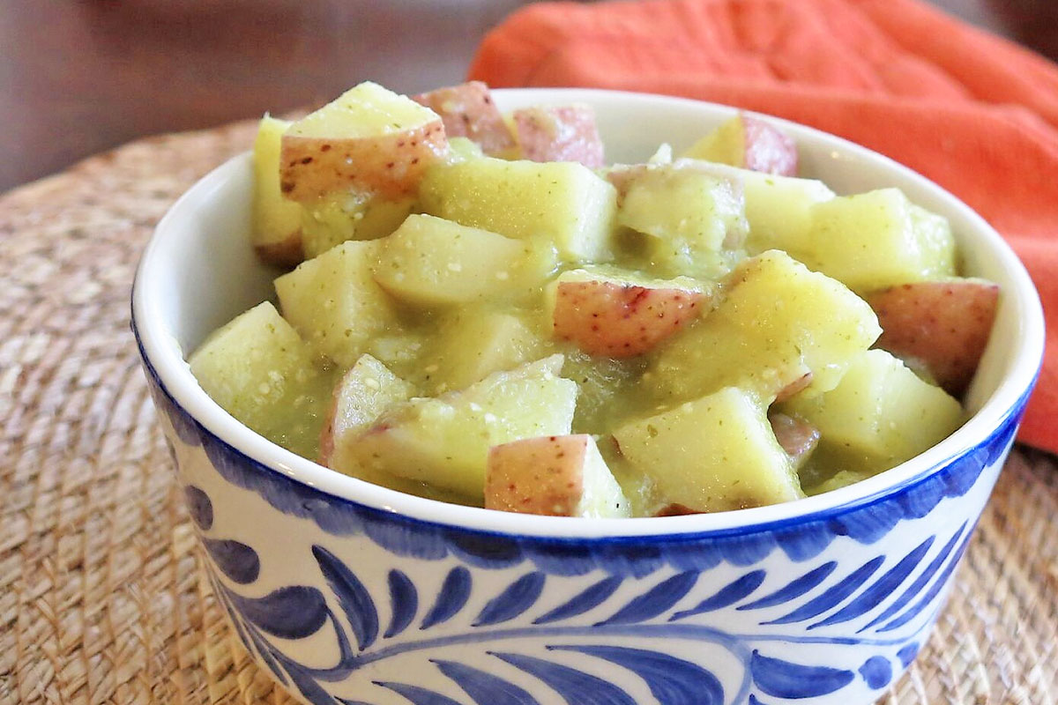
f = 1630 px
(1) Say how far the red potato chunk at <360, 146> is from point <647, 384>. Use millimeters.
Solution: Approx. 66 millimeters.
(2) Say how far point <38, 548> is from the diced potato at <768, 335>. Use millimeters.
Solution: Approx. 147 millimeters.
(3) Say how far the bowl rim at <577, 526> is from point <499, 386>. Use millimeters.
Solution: Approx. 38 millimeters.
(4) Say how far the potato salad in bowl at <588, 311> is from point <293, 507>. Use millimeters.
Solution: Approx. 61 millimeters.
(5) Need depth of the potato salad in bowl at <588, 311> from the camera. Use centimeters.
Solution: Approx. 26.7 centimeters.
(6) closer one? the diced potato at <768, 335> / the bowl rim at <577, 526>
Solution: The bowl rim.
